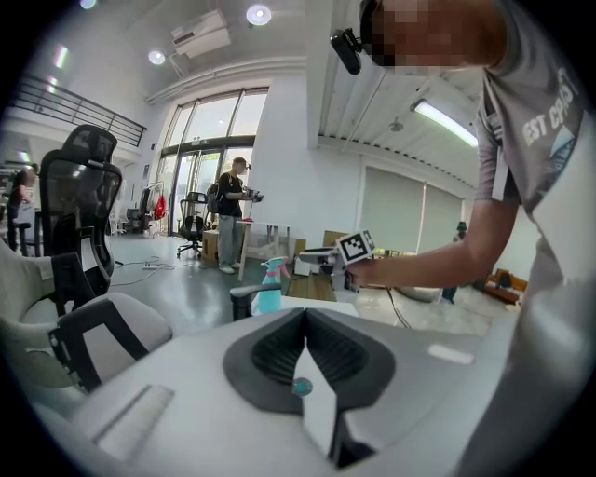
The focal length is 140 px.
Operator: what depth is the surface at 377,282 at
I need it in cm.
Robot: Roughly 32.0 centimetres.
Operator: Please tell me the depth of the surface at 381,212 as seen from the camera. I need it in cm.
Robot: Roughly 283.1 centimetres.
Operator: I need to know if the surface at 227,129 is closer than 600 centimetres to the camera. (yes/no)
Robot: Yes.
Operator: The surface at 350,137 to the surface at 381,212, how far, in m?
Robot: Roughly 1.700 metres.
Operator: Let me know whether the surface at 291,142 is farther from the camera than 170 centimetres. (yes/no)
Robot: Yes.
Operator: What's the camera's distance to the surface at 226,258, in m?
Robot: Roughly 1.839 metres.
